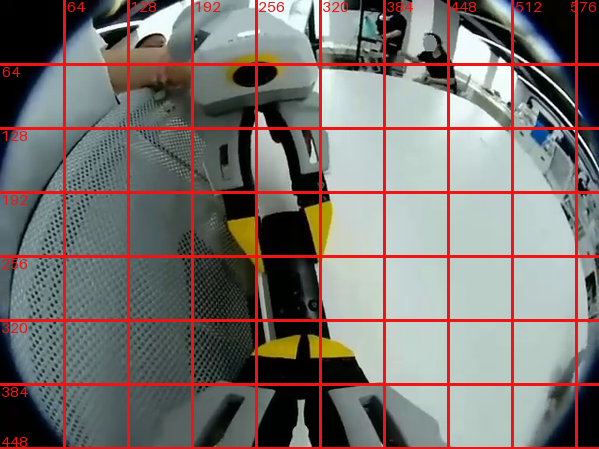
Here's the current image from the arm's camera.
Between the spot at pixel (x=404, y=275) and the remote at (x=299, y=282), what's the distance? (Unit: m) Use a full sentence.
Between the spot at pixel (x=404, y=275) and the remote at (x=299, y=282), the distance is 0.097 m.
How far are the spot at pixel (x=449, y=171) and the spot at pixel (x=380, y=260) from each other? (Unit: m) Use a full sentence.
Taking depth into account, the spot at pixel (x=449, y=171) and the spot at pixel (x=380, y=260) are 0.212 m apart.
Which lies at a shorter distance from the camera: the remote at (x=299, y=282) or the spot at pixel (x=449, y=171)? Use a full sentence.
The remote at (x=299, y=282) and the spot at pixel (x=449, y=171) differ in depth, and the closer of them is the remote at (x=299, y=282).
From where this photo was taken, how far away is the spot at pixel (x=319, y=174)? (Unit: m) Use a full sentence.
Relative to the camera, the spot at pixel (x=319, y=174) sits at a depth of 0.130 m.
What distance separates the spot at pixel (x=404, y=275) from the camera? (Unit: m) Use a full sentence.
The z-distance from the camera to the spot at pixel (x=404, y=275) is 0.159 m.
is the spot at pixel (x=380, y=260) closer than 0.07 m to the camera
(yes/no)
no
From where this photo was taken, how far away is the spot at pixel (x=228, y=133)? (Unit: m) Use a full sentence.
The distance from the camera to the spot at pixel (x=228, y=133) is 0.113 m.
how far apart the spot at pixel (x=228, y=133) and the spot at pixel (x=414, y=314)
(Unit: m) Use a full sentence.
The spot at pixel (x=228, y=133) and the spot at pixel (x=414, y=314) are 0.202 m apart.
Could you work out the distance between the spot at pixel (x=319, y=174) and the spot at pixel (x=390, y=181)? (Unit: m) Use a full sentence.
The spot at pixel (x=390, y=181) lies at a distance from the spot at pixel (x=319, y=174) of about 0.131 m.
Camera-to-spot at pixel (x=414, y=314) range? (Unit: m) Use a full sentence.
From the lens, the spot at pixel (x=414, y=314) is about 0.142 m away.
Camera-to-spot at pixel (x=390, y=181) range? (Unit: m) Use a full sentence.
The spot at pixel (x=390, y=181) sits 0.214 m from the camera.
